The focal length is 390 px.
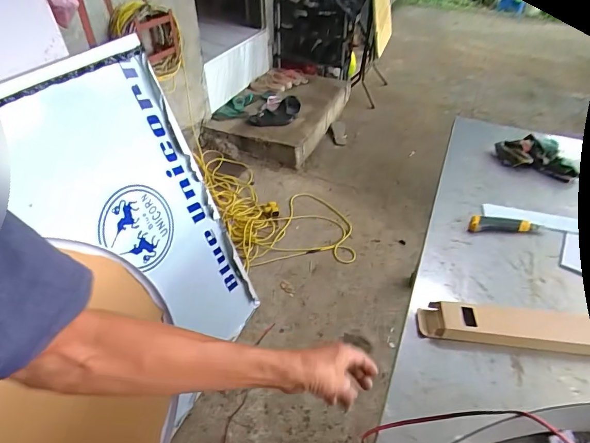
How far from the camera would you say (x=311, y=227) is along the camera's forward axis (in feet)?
6.668

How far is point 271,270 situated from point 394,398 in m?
1.248

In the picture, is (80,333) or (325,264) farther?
(325,264)

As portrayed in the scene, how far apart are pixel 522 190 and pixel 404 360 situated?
71.7cm

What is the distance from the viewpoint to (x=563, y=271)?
2.632 ft

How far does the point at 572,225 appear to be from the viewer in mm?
914

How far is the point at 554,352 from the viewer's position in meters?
0.650

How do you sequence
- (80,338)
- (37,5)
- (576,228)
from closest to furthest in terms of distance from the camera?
(80,338), (37,5), (576,228)

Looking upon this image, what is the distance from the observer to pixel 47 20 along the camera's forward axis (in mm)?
856

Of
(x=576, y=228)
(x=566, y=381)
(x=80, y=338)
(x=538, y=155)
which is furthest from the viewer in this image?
(x=538, y=155)

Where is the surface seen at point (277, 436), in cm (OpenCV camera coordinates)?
(-5.5, 69.0, 124.4)

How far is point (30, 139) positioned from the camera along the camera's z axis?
4.703 ft

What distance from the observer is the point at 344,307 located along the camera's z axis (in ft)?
5.574

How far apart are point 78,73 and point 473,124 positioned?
1141mm

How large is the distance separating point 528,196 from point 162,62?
5.254ft

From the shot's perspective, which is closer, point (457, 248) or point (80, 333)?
point (80, 333)

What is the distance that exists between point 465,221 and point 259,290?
3.420 feet

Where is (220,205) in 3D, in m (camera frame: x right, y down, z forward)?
(-0.395, -0.087, 2.067)

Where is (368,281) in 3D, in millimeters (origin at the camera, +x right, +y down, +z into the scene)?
(340, 276, 1794)

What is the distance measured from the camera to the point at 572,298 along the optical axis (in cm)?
75.0

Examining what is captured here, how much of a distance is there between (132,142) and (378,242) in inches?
49.90

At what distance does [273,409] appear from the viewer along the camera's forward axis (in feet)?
4.295

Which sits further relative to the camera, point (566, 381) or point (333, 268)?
point (333, 268)
